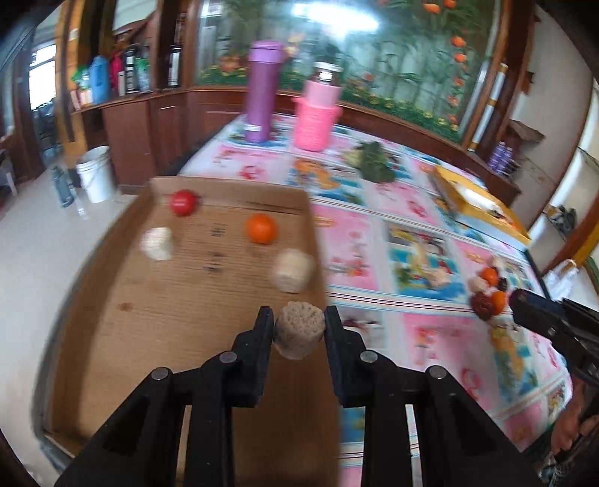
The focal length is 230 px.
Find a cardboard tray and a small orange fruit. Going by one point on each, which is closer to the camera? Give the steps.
Cardboard tray: at (136, 315), depth ~ 16.0 cm
Small orange fruit: at (261, 227), depth ~ 22.8 cm
Comparison: 16.0 < 22.8
Closer to the camera: cardboard tray
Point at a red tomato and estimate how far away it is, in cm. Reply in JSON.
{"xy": [184, 202], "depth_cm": 23.8}
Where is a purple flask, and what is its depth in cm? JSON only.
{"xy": [261, 120], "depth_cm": 40.1}
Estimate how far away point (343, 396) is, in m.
0.07
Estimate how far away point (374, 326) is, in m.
0.20
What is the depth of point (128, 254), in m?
0.20
